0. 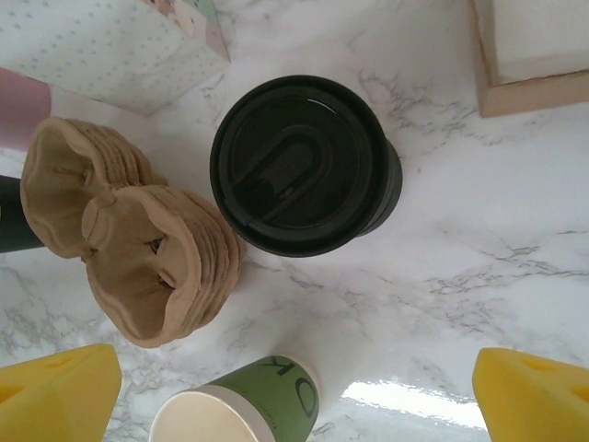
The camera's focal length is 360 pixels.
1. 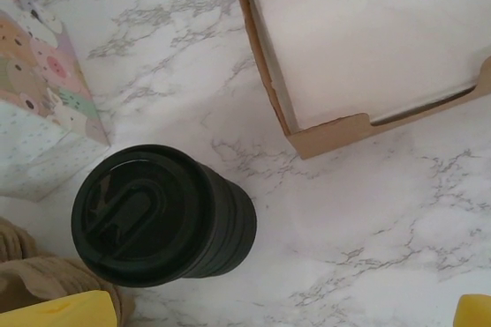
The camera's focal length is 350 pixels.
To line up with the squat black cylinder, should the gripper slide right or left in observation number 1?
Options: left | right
left

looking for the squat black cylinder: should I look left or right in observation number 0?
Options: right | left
left

